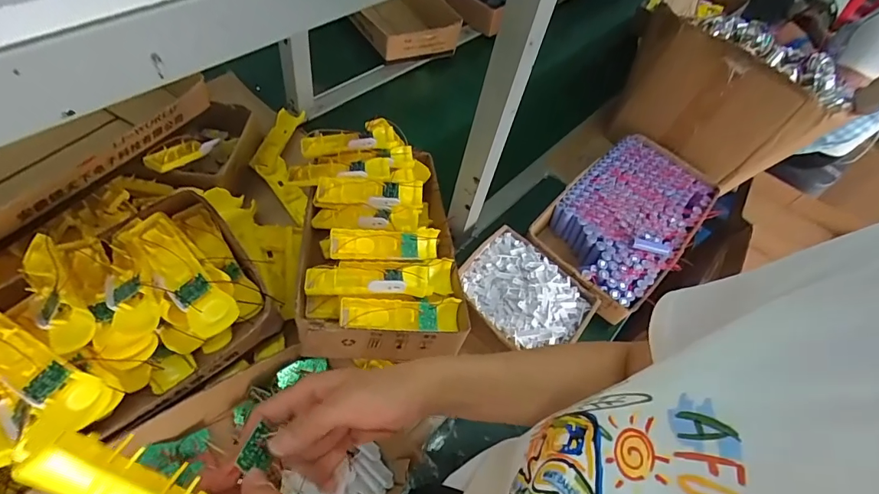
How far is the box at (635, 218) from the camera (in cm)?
84.9
